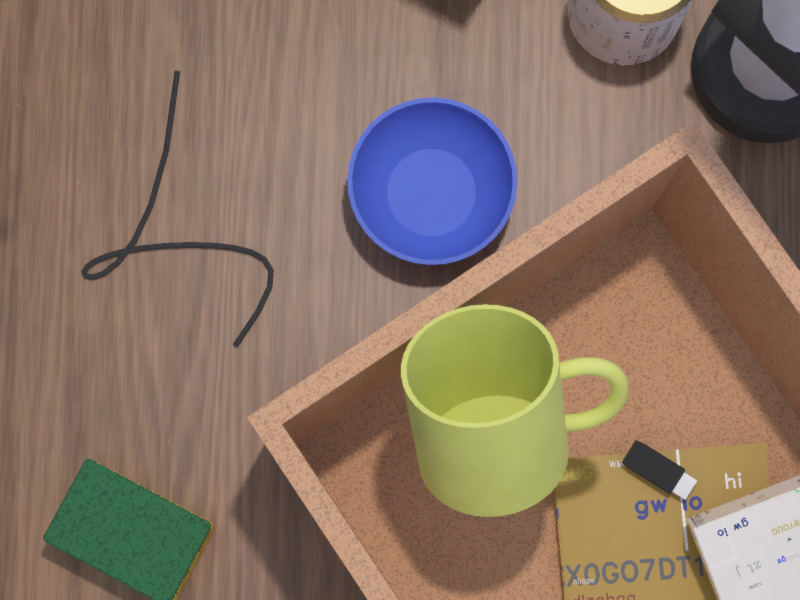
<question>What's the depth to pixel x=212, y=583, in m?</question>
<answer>1.3</answer>
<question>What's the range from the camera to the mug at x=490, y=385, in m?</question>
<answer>1.2</answer>
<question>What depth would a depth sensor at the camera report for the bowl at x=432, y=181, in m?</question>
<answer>1.3</answer>
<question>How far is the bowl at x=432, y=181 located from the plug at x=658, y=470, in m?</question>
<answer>0.2</answer>
